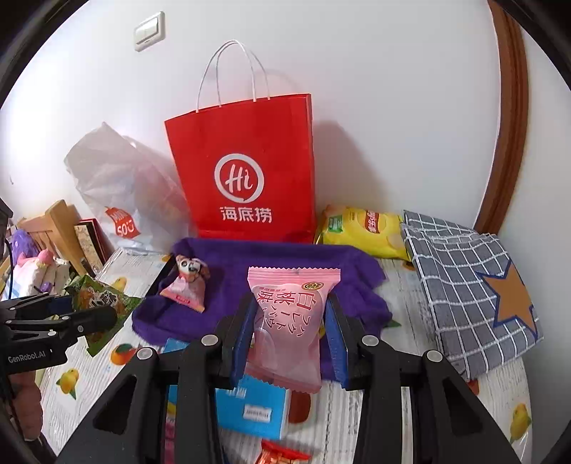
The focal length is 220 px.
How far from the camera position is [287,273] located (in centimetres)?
12.6

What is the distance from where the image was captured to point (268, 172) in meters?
0.310

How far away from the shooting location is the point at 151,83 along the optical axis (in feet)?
1.018

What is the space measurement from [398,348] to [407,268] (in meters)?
0.163

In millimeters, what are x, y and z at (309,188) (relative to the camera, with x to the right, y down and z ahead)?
(29, -80, 315)

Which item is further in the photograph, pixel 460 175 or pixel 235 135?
pixel 460 175

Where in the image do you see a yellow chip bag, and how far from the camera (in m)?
(364,228), 0.390 m

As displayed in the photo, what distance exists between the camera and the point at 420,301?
1.003 feet

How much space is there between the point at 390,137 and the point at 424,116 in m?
0.089

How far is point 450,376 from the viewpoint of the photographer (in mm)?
49

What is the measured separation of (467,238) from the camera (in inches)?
14.70

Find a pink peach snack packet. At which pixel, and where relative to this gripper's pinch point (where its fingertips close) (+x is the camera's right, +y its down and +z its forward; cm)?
(289, 321), offset (-0.1, 0.3, -2.4)

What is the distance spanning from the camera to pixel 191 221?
435 millimetres

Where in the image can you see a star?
(514, 295)

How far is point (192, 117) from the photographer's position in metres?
0.263

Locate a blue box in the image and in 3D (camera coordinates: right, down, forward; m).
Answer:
(250, 407), at (-0.037, 0.155, 0.163)

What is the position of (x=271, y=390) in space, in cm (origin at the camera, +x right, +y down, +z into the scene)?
(-1.7, 14.2, 17.7)

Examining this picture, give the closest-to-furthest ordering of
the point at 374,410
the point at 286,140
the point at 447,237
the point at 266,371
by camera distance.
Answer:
1. the point at 374,410
2. the point at 266,371
3. the point at 286,140
4. the point at 447,237

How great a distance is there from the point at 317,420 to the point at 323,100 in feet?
1.590

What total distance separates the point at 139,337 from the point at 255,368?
30.9 centimetres

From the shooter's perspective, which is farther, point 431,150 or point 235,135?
point 431,150
